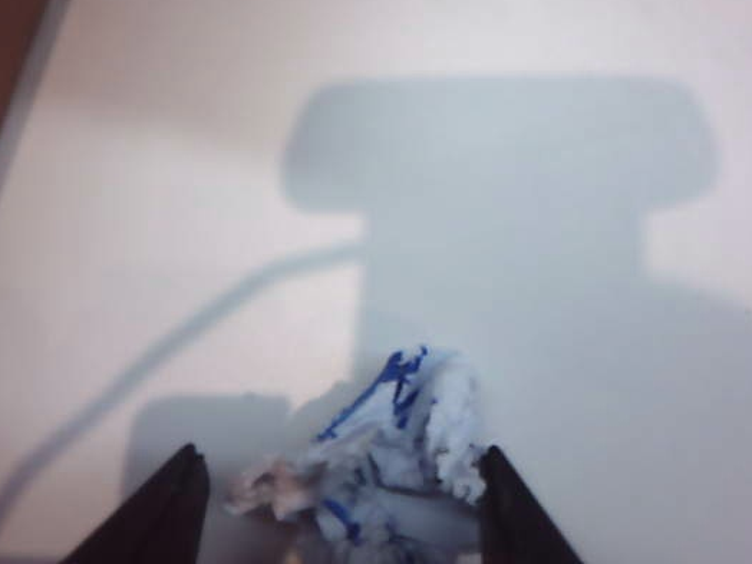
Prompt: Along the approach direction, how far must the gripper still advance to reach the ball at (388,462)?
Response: It's 10 millimetres.

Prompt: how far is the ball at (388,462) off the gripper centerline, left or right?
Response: Around 5 millimetres right.

